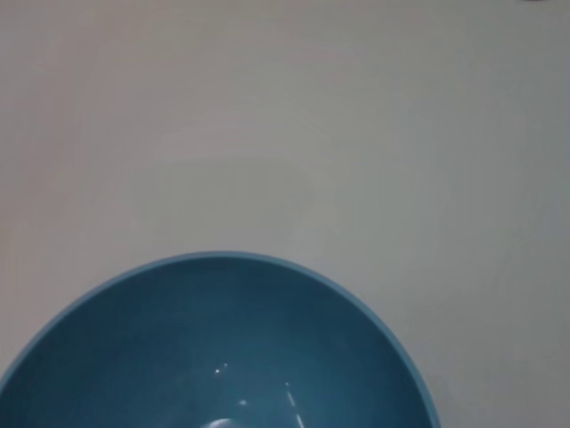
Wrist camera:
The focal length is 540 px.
Looking at this photo, would you say the spot at (329,17) is nearer to the camera than the spot at (118,271)?
no
Please tell me the depth of the spot at (287,257) as seen from the camera. Roughly is fine.
Around 287 millimeters.
Camera distance of the spot at (344,228)? Roughly is fine.
Somewhere near 298 millimeters.
